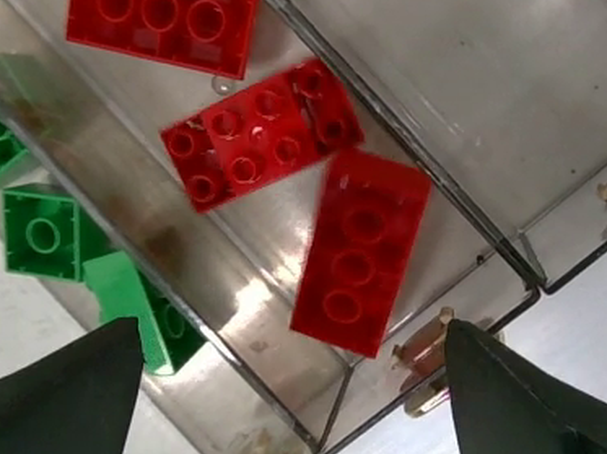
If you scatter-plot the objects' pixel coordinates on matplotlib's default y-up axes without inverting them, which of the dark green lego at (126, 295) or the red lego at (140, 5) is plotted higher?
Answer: the dark green lego
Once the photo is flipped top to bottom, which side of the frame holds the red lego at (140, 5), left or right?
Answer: left
